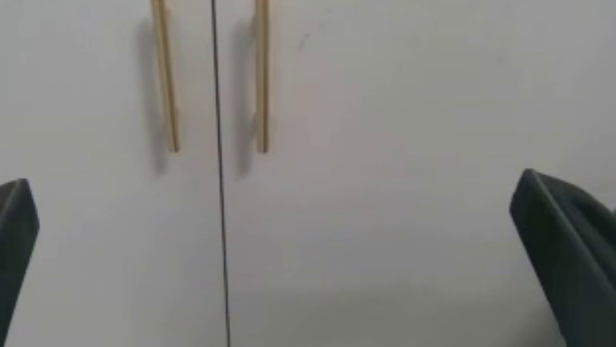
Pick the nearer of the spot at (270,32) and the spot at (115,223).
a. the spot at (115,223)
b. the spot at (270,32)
b. the spot at (270,32)
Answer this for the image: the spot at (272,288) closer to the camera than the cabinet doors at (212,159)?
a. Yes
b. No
b. No
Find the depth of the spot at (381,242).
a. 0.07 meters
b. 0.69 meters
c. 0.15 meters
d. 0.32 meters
b. 0.69 meters
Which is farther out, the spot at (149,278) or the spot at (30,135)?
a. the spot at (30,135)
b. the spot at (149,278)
b. the spot at (149,278)
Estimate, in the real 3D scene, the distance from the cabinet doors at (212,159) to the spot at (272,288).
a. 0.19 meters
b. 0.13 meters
a. 0.19 meters
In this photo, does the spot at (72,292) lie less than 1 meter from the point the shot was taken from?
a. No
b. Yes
b. Yes
